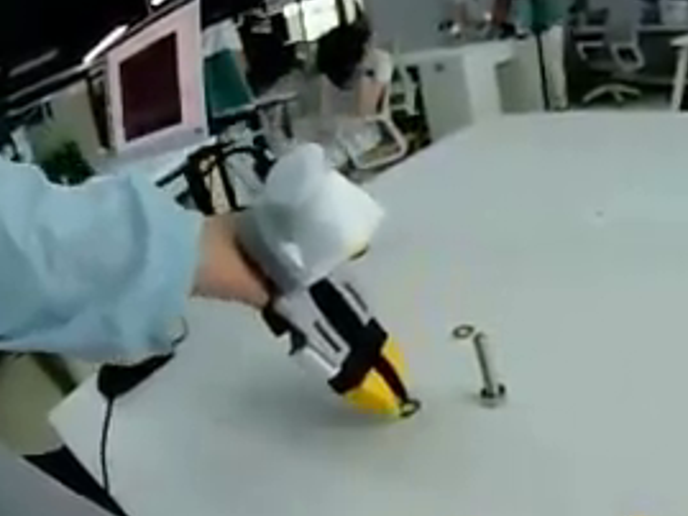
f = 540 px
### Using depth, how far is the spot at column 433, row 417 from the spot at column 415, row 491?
0.073 metres

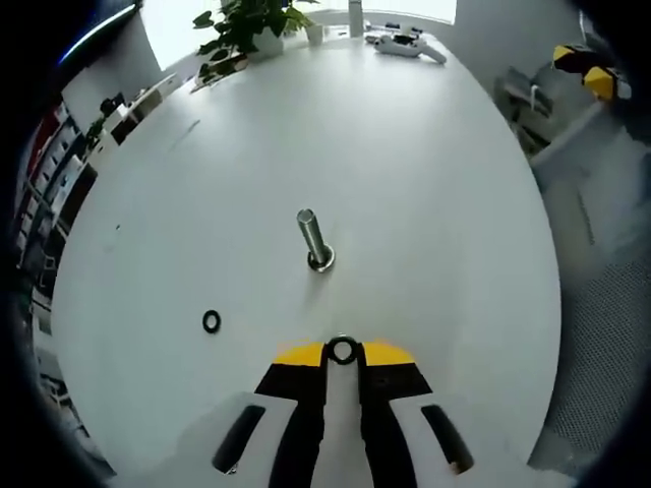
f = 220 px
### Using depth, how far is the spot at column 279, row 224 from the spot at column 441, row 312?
0.150 metres

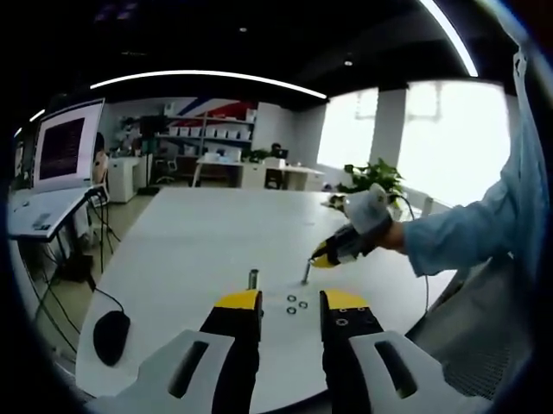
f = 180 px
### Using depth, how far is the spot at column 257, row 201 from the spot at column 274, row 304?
0.712 metres

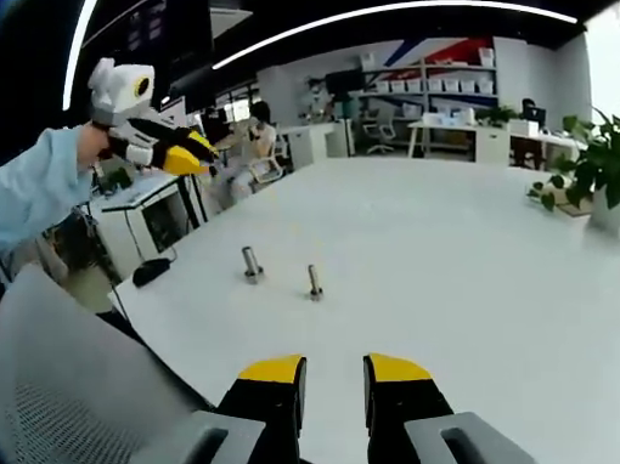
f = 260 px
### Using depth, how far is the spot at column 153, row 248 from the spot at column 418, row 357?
2.501 metres

